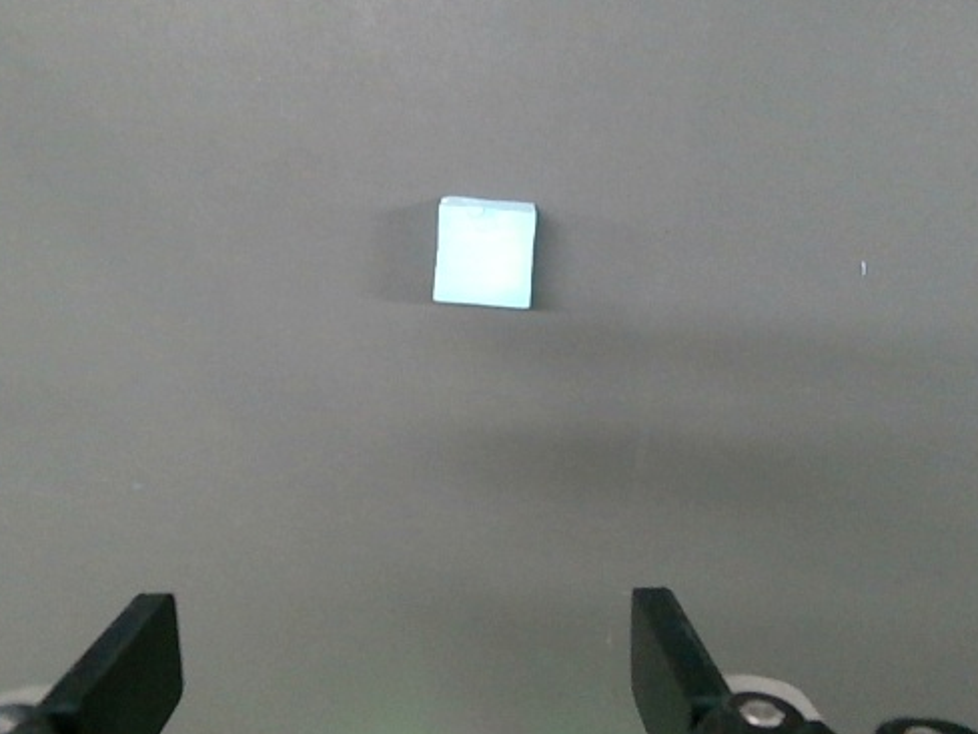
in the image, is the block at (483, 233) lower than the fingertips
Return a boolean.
false
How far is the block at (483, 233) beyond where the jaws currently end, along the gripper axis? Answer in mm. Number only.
311
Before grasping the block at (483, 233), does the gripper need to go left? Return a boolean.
false
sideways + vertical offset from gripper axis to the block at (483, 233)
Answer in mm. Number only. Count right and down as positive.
[26, -103]
